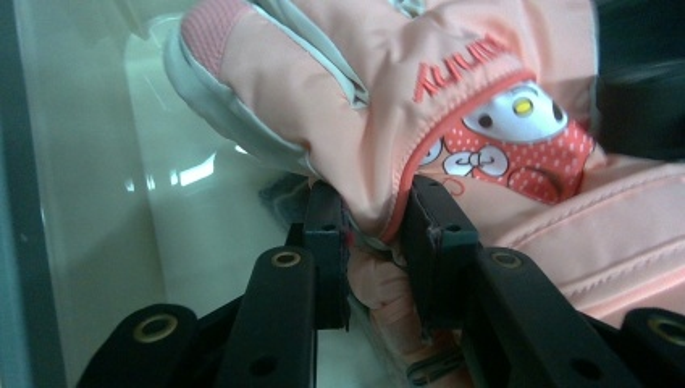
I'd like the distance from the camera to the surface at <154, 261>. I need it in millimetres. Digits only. 145
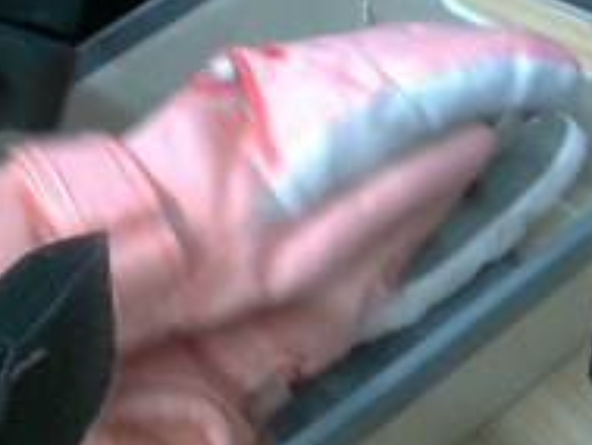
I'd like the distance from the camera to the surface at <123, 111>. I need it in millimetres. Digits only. 288
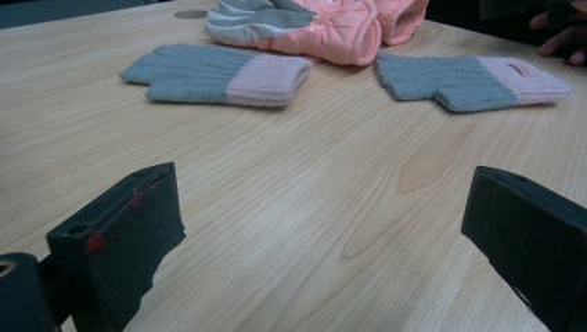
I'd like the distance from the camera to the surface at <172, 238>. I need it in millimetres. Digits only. 86
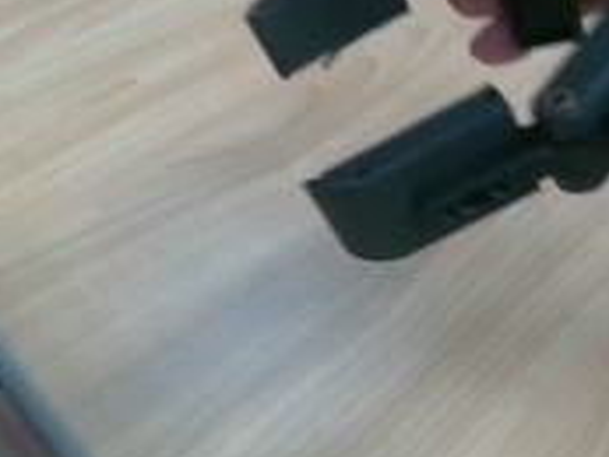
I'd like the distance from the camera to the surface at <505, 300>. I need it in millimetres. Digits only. 334
